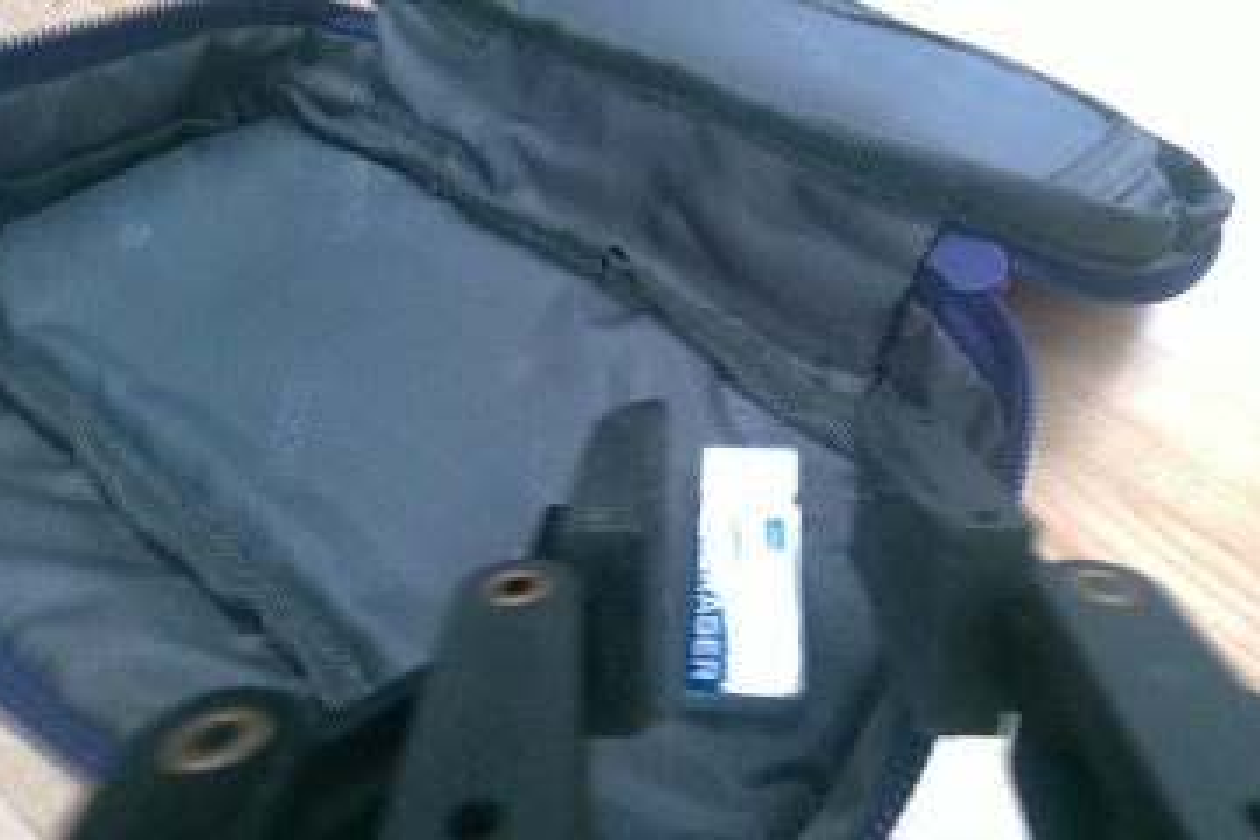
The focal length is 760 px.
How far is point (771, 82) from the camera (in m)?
0.15
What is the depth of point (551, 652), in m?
0.06
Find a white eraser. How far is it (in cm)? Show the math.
Position in the image: (750, 579)
Edges: (745, 449), (745, 694)
Span in pixels = 694 - 449 = 245 px
Physical span ≈ 4.2 cm
Distance from the camera = focal length × physical span / span in pixels = 760 × 4.2 / 245 = 13.0 cm
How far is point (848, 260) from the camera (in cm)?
14.3
